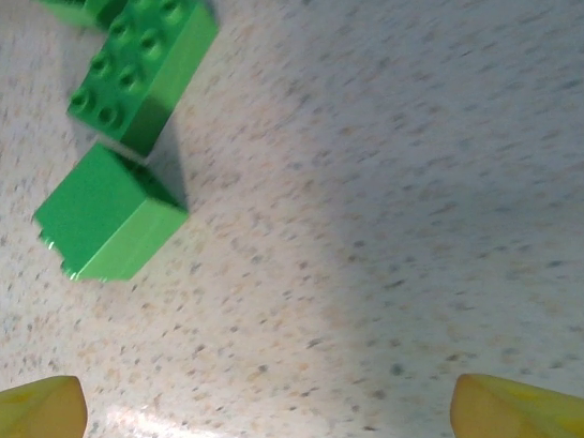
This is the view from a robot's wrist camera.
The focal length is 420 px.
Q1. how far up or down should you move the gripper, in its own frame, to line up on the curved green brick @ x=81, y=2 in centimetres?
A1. Offset is 8.5 cm up.

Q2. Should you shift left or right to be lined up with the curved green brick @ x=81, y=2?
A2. Looks like left.

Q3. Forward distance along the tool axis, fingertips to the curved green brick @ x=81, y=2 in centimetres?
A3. 13.2 cm along the approach axis.

